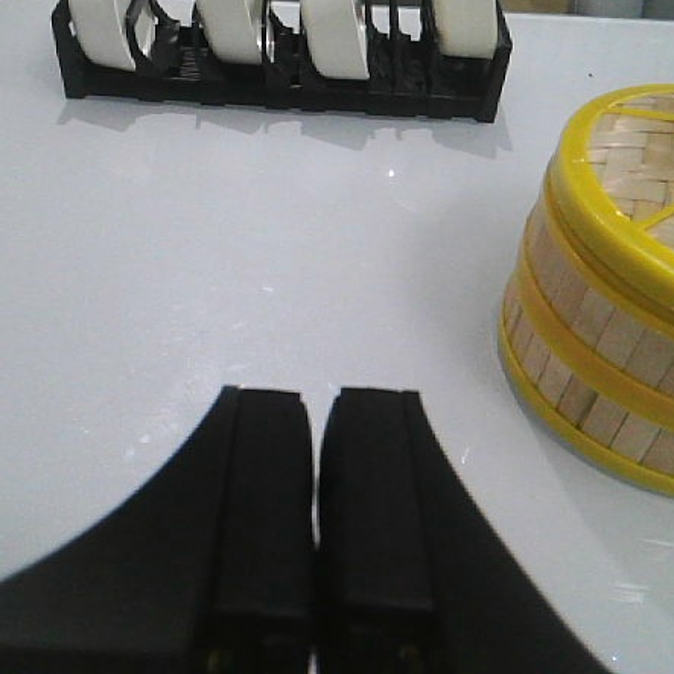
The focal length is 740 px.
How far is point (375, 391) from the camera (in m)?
0.116
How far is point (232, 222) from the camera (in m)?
0.584
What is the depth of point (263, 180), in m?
0.623
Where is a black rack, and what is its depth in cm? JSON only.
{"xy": [416, 81], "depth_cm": 70.1}
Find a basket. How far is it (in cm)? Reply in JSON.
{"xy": [653, 323], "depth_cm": 36.5}
